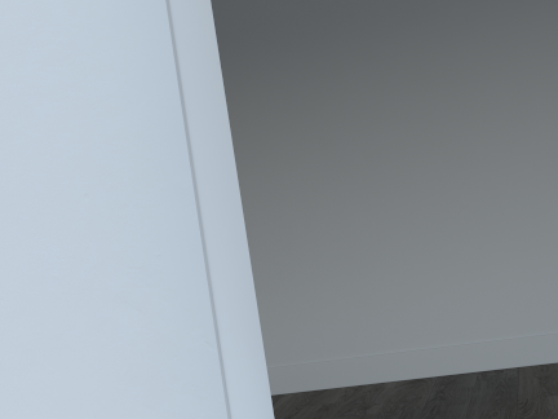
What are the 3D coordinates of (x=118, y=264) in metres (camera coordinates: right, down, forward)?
(-0.38, 0.13, 2.68)

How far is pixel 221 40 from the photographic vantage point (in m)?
8.28

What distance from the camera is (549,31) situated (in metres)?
7.79

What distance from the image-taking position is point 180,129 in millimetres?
2638

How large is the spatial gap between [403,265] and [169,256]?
5516 mm

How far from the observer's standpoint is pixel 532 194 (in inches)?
309

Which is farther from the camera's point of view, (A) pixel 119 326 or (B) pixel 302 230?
(B) pixel 302 230

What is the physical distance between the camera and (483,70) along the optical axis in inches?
311

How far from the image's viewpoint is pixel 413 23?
7982 mm

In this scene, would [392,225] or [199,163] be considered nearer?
[199,163]

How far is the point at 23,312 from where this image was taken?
273cm

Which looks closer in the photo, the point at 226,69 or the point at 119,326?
the point at 119,326

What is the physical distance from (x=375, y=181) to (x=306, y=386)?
1515 millimetres

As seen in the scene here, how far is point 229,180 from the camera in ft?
8.31

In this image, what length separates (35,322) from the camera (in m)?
2.73

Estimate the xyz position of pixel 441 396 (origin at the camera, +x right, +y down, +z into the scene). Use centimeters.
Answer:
(99, 114, 722)

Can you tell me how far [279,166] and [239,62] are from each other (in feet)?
2.65

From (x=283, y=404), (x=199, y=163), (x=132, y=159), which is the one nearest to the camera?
(x=199, y=163)

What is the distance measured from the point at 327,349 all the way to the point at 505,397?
1.65m

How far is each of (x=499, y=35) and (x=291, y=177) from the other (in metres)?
1.75

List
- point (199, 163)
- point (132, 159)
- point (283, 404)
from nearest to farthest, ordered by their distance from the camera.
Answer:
point (199, 163)
point (132, 159)
point (283, 404)

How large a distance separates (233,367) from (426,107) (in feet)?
19.2

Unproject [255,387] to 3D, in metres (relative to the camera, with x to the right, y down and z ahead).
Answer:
(-0.05, 0.38, 2.49)
